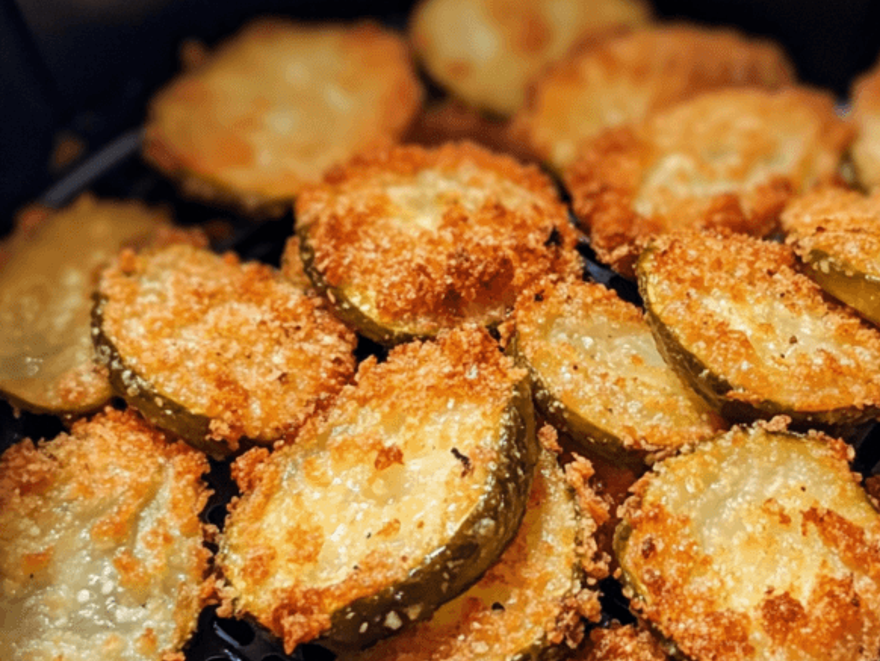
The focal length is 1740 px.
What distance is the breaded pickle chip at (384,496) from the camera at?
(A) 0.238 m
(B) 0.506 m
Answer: (A)
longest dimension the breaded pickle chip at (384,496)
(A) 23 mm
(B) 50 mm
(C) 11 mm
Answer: (B)
